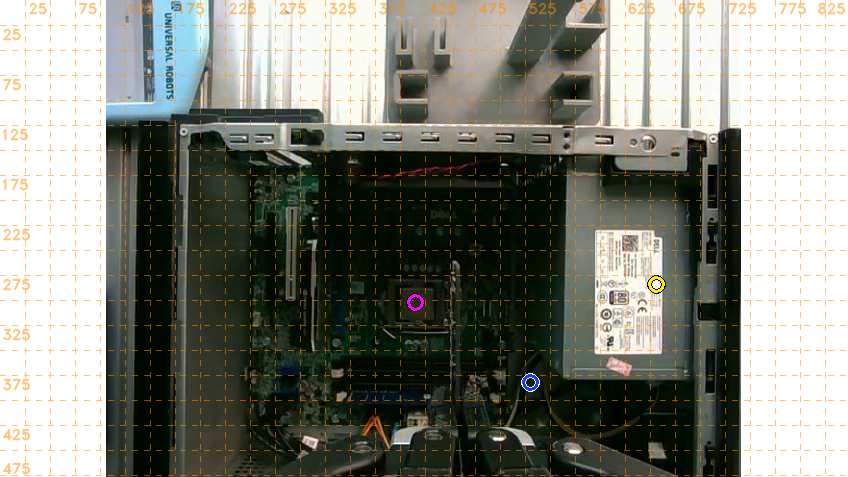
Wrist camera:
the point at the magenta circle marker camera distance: 40 cm
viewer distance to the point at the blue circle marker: 41 cm
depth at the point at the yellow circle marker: 27 cm
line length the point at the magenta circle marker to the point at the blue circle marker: 14 cm
